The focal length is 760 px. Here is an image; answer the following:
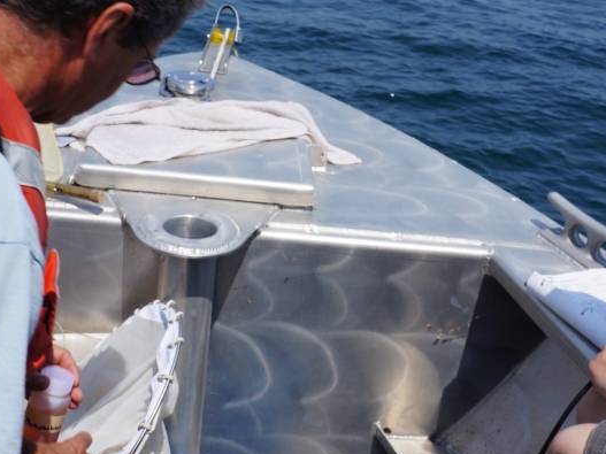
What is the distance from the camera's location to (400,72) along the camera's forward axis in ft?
30.6

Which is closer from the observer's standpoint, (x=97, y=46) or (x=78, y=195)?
(x=97, y=46)

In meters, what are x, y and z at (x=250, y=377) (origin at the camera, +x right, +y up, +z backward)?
(-0.16, -0.47, -2.39)

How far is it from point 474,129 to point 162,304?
247 inches

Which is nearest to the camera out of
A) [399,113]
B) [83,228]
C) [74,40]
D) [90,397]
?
[74,40]

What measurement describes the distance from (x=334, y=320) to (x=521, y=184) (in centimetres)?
460

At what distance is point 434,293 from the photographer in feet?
7.59

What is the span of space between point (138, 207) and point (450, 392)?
1.15 metres

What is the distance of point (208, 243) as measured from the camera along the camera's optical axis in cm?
204

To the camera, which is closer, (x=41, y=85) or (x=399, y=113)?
(x=41, y=85)

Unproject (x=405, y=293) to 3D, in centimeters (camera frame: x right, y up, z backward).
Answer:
(31, -20, -231)

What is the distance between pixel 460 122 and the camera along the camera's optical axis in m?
7.87

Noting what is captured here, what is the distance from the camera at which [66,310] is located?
7.67ft

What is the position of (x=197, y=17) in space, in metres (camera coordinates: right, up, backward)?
(-1.47, 2.92, -10.72)

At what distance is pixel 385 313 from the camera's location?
2.33m

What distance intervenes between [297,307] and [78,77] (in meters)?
1.28

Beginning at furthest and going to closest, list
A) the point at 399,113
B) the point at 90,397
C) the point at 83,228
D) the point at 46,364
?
the point at 399,113 → the point at 83,228 → the point at 90,397 → the point at 46,364

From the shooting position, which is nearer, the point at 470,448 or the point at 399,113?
the point at 470,448

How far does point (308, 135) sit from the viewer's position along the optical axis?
272 cm

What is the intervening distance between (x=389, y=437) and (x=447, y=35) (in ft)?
31.2

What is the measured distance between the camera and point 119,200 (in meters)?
2.25

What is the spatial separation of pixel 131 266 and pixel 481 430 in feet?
4.01

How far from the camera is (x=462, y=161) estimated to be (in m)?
6.96
